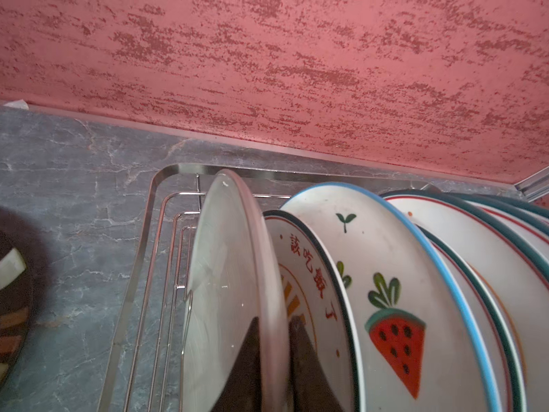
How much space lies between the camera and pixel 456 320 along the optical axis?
0.094 metres

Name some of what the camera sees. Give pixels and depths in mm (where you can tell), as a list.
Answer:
- plain plate (225, 285)
- watermelon-print plate (393, 285): 127 mm
- orange-print plate (307, 275): 149 mm

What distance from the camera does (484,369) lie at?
8.3 centimetres

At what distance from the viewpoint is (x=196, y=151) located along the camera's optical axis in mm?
357

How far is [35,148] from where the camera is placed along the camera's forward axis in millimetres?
304

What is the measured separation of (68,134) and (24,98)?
0.102m

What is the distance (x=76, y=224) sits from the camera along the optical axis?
0.271 meters

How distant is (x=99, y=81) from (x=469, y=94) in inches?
21.00

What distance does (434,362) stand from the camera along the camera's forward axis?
0.344 ft

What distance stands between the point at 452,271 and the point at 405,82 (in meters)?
0.273

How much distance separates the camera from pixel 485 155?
444mm

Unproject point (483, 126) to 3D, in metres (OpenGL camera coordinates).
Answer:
(0.351, 0.124, -0.387)

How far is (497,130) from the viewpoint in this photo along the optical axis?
39.4cm

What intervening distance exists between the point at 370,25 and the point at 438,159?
309 mm

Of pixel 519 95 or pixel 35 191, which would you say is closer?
pixel 35 191

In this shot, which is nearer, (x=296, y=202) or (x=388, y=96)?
(x=296, y=202)

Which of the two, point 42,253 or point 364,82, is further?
point 364,82

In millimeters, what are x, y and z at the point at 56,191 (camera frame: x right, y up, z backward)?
(-270, 17, -284)
